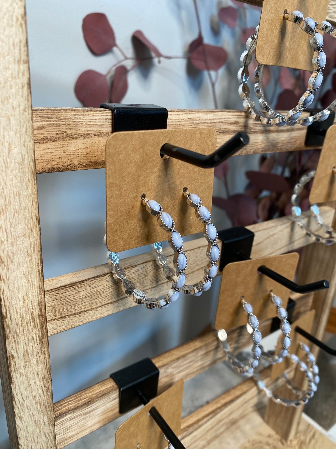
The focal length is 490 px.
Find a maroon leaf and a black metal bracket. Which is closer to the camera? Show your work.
Maroon leaf: at (268, 181), depth: about 34.8 cm
Black metal bracket: at (243, 252), depth: about 26.6 cm
Comparison: 26.6 < 34.8
Closer: black metal bracket
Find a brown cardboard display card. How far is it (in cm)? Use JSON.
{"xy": [155, 183], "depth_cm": 19.9}
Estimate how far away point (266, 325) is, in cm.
32.1
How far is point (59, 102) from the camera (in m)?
0.255
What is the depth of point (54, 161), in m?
0.187
